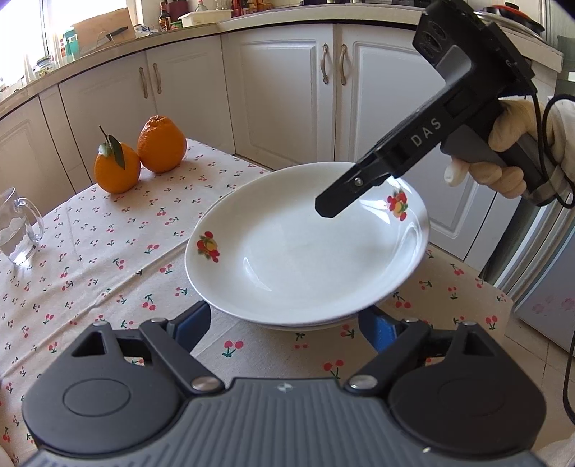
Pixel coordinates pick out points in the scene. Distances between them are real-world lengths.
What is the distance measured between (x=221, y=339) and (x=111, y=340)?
0.122 m

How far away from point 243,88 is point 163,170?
90.3 centimetres

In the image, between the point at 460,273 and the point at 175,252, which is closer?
the point at 460,273

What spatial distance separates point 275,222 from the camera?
0.731ft

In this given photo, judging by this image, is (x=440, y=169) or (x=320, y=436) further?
(x=440, y=169)

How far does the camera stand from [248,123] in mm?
1194

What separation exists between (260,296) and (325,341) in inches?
2.41

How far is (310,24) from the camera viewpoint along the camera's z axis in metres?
0.654

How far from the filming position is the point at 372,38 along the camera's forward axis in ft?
1.889

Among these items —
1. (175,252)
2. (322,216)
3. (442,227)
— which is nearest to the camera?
(322,216)

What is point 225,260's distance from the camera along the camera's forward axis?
19.1cm

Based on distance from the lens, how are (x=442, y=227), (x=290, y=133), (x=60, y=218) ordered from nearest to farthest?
(x=60, y=218) < (x=442, y=227) < (x=290, y=133)

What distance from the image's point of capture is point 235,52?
95.8 cm

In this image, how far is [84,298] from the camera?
214mm

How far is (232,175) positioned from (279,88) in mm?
760

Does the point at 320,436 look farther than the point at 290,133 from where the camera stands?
No

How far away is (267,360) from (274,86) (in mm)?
1041

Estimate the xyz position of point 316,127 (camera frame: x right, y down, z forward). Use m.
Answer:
(0.118, -0.420, 0.921)

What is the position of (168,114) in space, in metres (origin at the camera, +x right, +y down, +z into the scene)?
(-0.510, -0.560, 1.004)

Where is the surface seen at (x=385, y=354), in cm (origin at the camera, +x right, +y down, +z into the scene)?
(3.0, 3.4, 7.2)

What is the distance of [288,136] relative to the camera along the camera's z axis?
1.058 meters

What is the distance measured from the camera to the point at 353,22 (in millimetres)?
571

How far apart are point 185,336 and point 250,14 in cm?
109.8
